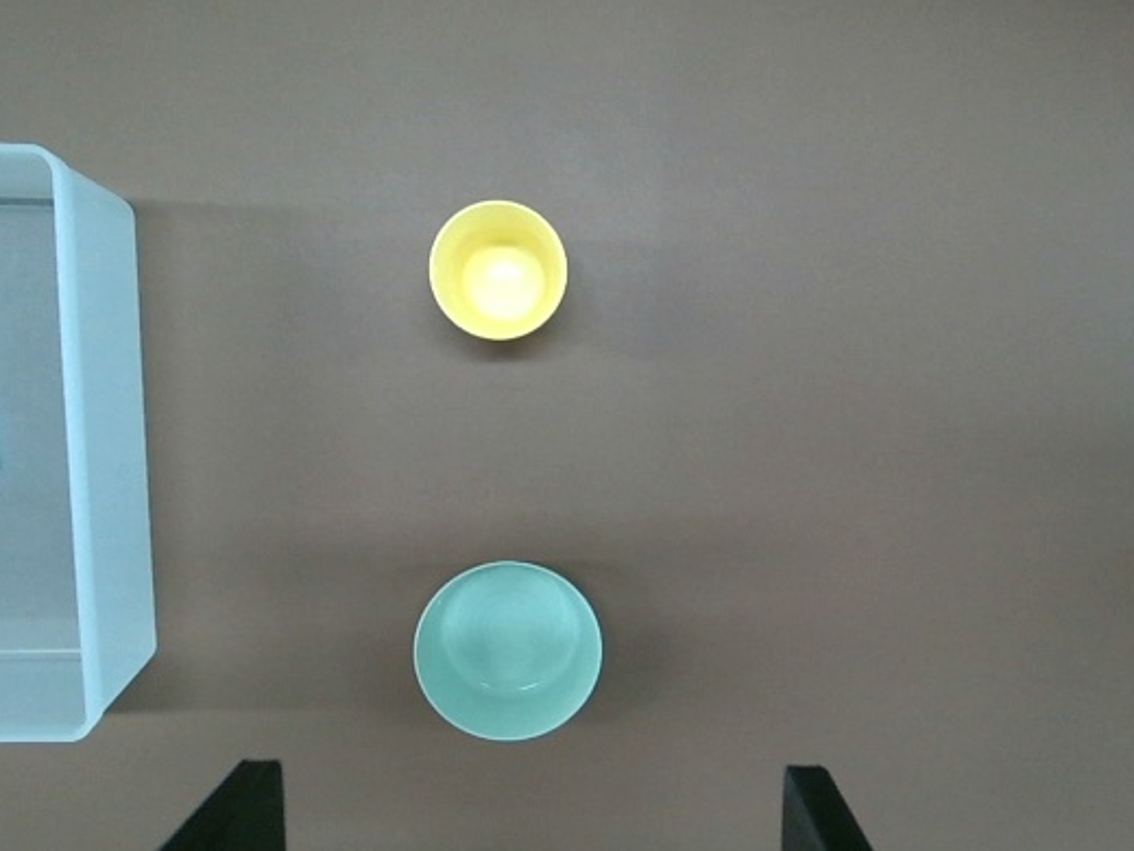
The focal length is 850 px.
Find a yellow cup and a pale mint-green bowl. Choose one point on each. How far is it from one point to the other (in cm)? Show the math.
Yellow cup: at (500, 254), depth ~ 54.6 cm
Pale mint-green bowl: at (509, 644), depth ~ 58.7 cm
Difference in the image plane ~ 26.1 cm
Depth difference = 58.7 - 54.6 = 4.1 cm
Straight-line distance = sqrt(difference in the image plane**2 + depth difference**2) = sqrt(26.1**2 + 4.1**2) = 26.4 cm
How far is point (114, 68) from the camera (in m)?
0.518
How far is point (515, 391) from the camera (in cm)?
56.3
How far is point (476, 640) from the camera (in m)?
0.585
